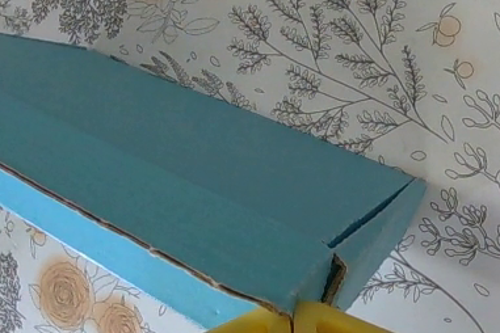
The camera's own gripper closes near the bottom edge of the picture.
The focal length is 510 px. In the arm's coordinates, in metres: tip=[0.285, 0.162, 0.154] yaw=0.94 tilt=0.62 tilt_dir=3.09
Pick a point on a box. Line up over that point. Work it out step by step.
Box: at (215, 206)
Spot straight below the gripper: (391, 244)
Gap right in the picture ≈ -0.023 m
Gap up in the picture ≈ 0.021 m
Picture right, in the arm's axes = (cos(yaw), sin(yaw)) = (cos(0.94), sin(0.94)) = (0.590, 0.808)
Picture up, in the arm's axes = (-sin(yaw), cos(yaw)) = (-0.808, 0.590)
Move = gap right × picture right + gap up × picture up = -0.023 × (0.590, 0.808) + 0.021 × (-0.808, 0.590) = (-0.031, -0.006) m
Goal = tip + move = (0.285, 0.162) + (-0.031, -0.006) = (0.254, 0.156) m
Distance to move = √((-0.031)² + (-0.006)²) = 0.032 m
Lined up to begin with (within 0.02 m)? 0.032 ≥ 0.02, so no
